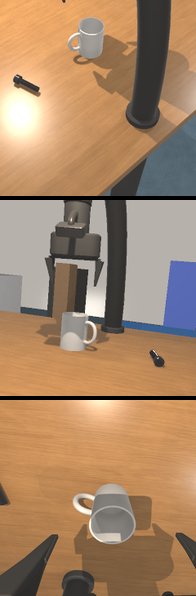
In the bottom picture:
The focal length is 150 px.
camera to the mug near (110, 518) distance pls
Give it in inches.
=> Looking through the camera, the mug near (110, 518) is about 12.5 inches away.
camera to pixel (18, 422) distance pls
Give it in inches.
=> Looking through the camera, pixel (18, 422) is about 10.6 inches away.
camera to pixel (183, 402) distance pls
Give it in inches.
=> Looking through the camera, pixel (183, 402) is about 9.4 inches away.
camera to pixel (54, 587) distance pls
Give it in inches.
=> Looking through the camera, pixel (54, 587) is about 18.0 inches away.
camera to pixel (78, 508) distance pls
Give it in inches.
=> Looking through the camera, pixel (78, 508) is about 9.6 inches away.
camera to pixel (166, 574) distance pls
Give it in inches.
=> Looking through the camera, pixel (166, 574) is about 16.3 inches away.
